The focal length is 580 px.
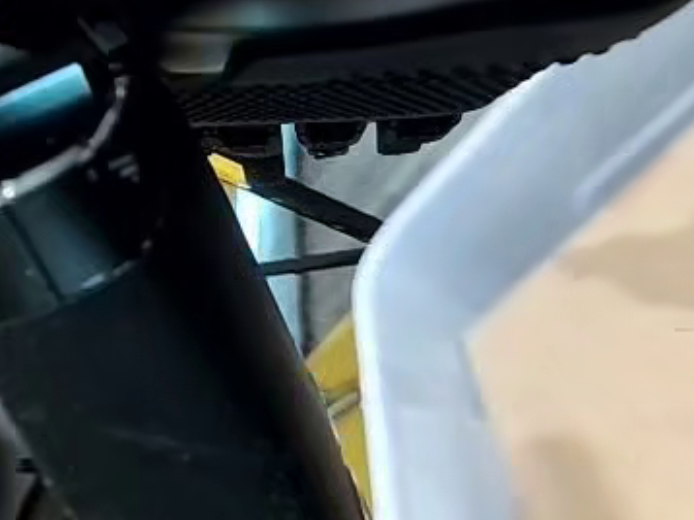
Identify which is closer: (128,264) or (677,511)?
(128,264)

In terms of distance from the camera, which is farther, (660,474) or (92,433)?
(660,474)

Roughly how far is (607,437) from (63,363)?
352 millimetres

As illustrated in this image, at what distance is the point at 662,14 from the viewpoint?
6.8 cm

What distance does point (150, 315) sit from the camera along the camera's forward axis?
5.9 cm

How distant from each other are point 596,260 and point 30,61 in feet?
1.273

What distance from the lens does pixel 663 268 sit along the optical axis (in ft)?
1.164

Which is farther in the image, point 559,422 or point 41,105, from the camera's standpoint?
point 559,422

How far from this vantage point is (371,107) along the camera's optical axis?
0.272 feet

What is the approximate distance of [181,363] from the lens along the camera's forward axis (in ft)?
0.206

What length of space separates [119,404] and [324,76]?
45 mm

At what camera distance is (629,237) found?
37.9 cm

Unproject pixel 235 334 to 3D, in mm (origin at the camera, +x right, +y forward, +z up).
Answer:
(-13, 66, -9)

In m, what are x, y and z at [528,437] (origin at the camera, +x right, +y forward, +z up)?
(0.115, 0.398, -0.114)

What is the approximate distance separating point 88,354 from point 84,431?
1.1 cm

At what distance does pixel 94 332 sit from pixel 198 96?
0.104ft

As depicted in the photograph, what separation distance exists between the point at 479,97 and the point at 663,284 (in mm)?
312

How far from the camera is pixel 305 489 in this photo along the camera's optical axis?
7.7 cm

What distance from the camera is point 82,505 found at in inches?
2.77

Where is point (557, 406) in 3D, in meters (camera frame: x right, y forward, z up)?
(0.128, 0.386, -0.091)

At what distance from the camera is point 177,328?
61 millimetres
